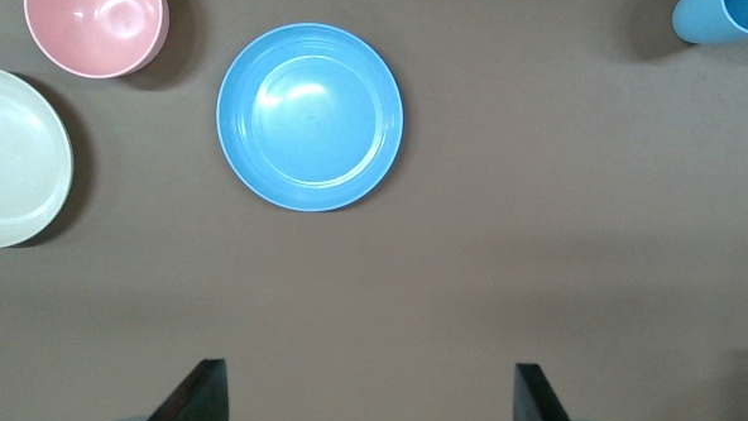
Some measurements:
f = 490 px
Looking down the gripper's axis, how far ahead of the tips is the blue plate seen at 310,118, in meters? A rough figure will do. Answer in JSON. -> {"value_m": 0.39}
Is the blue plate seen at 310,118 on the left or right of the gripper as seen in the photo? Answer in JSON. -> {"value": "left"}
